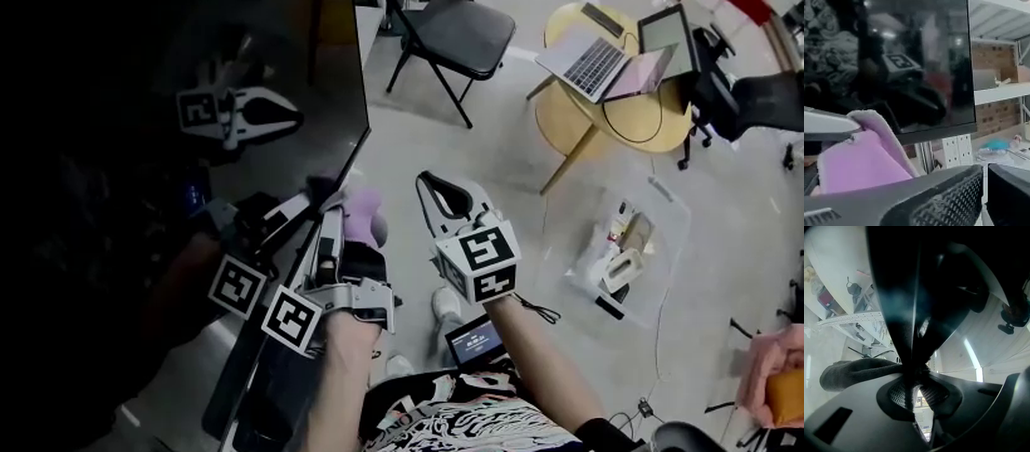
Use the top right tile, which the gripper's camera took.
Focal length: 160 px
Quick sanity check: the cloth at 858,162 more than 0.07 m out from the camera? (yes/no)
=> Yes.
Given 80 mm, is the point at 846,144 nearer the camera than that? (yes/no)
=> No.
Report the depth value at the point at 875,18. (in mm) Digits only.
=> 184
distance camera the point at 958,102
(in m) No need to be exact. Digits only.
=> 0.21
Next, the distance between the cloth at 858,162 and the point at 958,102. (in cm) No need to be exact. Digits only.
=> 13
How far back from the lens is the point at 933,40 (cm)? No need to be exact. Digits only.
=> 19
